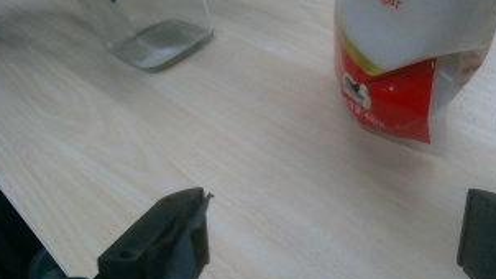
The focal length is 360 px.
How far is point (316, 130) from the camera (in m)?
0.214
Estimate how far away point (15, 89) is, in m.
0.276
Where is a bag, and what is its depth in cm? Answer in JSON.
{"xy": [413, 32], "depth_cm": 13.5}
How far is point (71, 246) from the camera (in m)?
0.178
